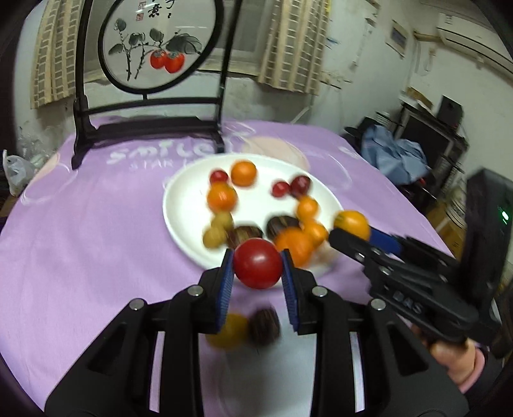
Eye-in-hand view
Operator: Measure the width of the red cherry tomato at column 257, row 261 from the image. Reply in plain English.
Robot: About 27 mm, judging by the image.
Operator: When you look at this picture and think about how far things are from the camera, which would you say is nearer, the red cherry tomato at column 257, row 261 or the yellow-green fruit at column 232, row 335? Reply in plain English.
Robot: the red cherry tomato
